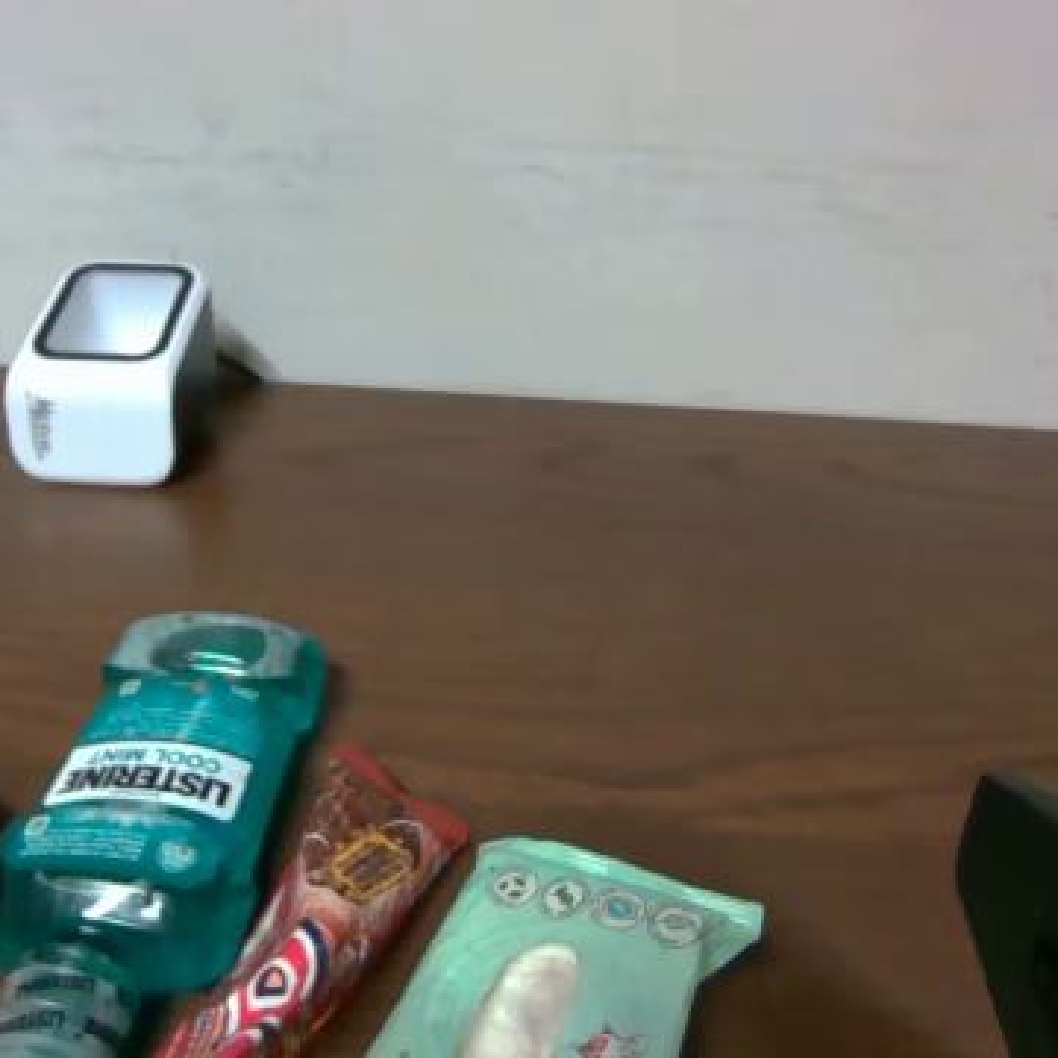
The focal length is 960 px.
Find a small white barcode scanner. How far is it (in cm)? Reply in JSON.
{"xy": [113, 365], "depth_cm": 47.7}
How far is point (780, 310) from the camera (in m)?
0.57
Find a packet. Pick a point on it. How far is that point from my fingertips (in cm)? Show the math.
Where the fingertips would meet: at (459, 875), depth ≈ 9.5 cm
Packet: at (577, 944), depth ≈ 23.5 cm
Forward = object depth − fingertip depth = 23.5 − 9.5 = 14.0 cm
Right of the fingertips ≈ 2.9 cm
Down from the fingertips ≈ 6.9 cm
Straight-line distance = √(forward² + right² + down²) = √(14.0² + 2.9² + 6.9²) = 15.9 cm
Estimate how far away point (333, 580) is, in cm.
42.9
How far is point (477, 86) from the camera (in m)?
0.52
